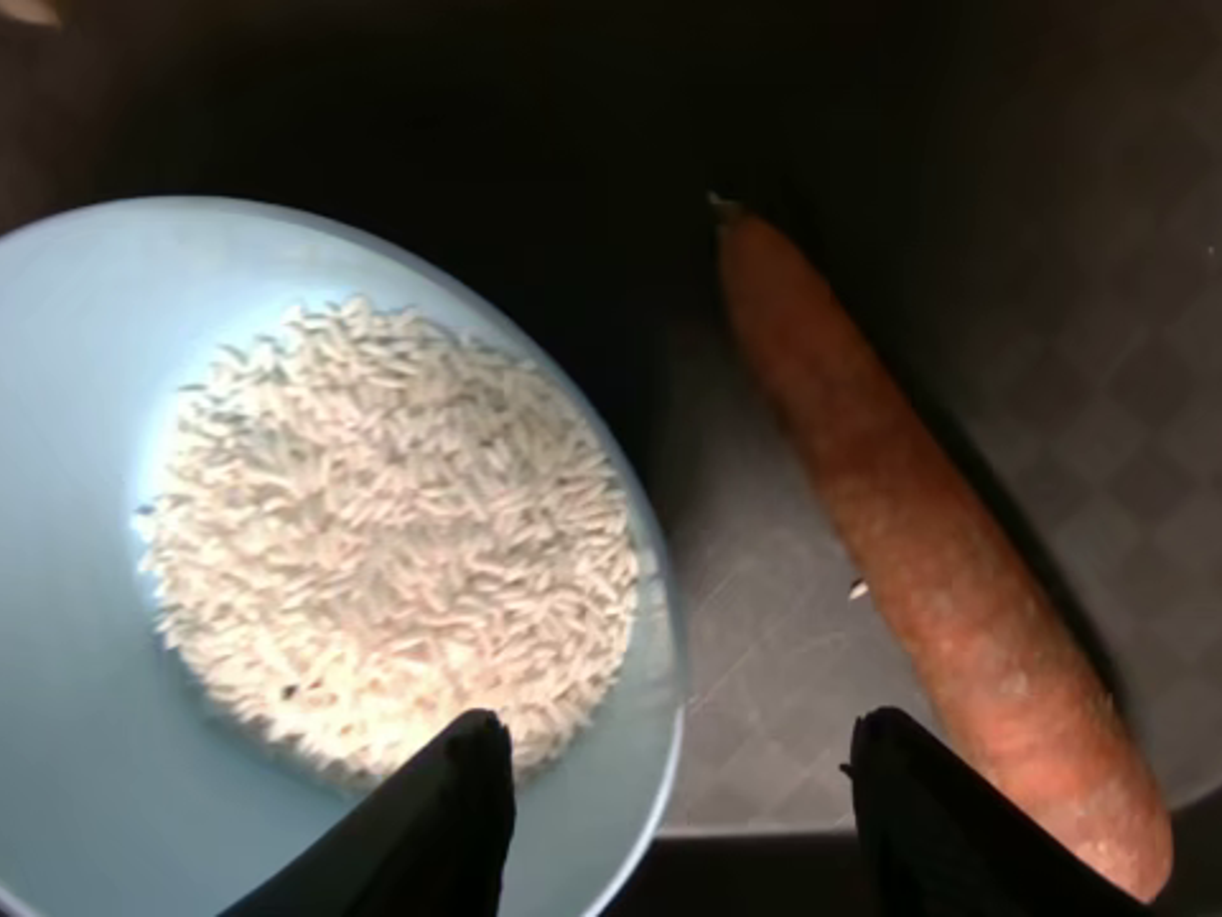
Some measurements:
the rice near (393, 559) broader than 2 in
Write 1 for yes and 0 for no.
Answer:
1
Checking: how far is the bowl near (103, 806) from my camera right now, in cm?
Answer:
roughly 13.6 cm
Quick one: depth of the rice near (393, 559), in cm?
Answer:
roughly 13.8 cm
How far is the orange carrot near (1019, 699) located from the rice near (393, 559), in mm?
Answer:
roughly 102 mm
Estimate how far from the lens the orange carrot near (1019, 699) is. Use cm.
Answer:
roughly 12.5 cm
